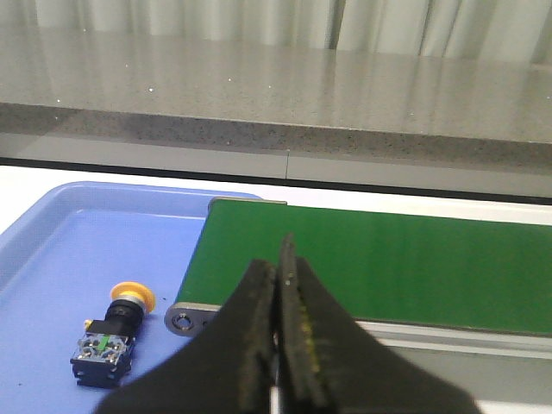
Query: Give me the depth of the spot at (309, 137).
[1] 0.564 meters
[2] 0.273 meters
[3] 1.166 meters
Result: 1
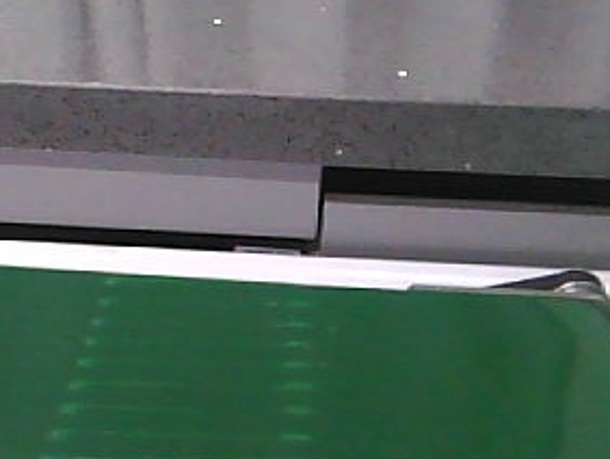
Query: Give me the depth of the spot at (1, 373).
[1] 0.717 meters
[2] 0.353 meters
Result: 2
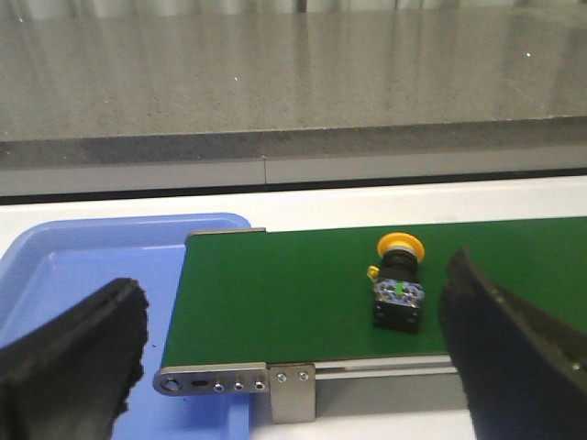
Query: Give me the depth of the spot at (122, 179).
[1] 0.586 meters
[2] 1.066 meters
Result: 1
